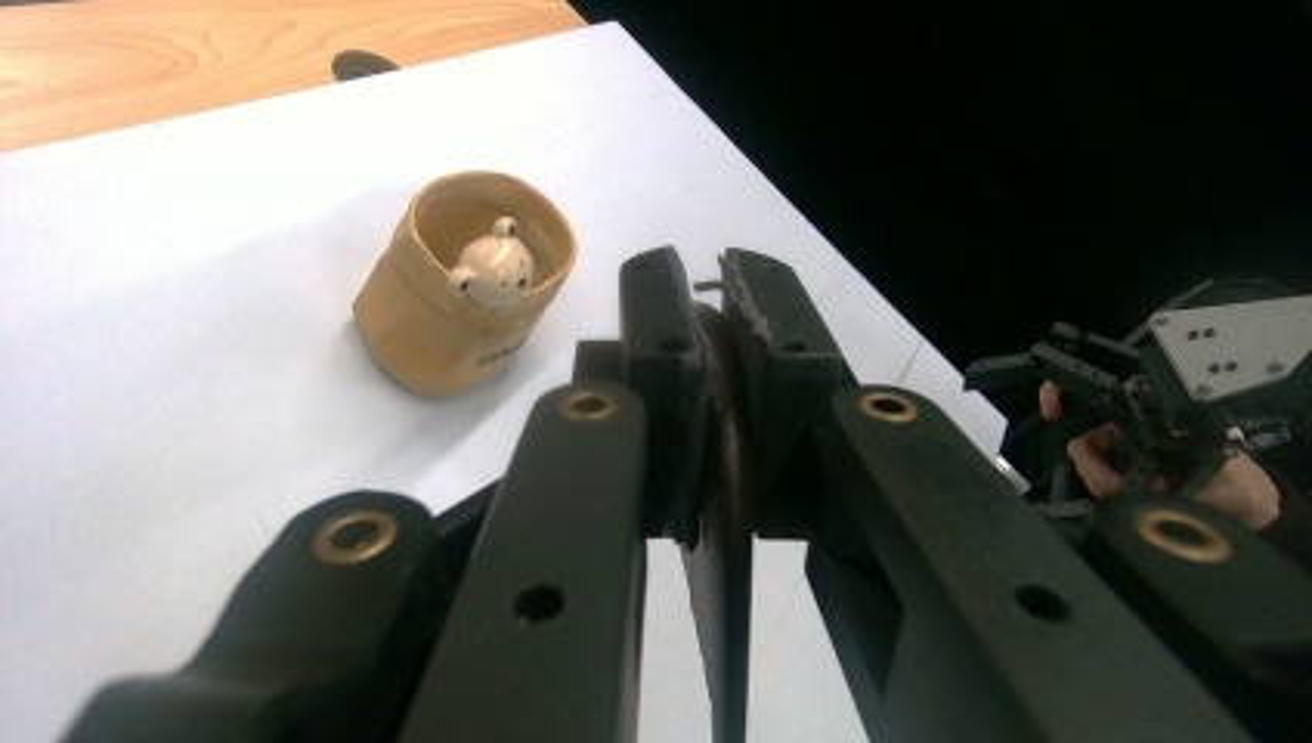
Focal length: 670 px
**Question:** how big is the tan cup lengthwise
Tell me briefly.
**Answer:** Best guess, 10.6 cm.

**Question:** What does the tan cup measure across? Tell me briefly.
**Answer:** About 6.7 cm.

**Question:** What's the camera's distance to the tan cup? Answer in a sentence.
**Answer:** That's 28.4 cm.

